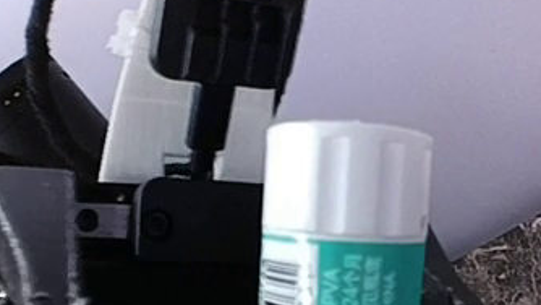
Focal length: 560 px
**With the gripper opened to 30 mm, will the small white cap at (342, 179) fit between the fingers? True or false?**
true

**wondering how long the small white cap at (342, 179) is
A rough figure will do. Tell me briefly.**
22 mm end to end.

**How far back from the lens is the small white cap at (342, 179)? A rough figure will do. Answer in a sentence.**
It's 70 mm away.

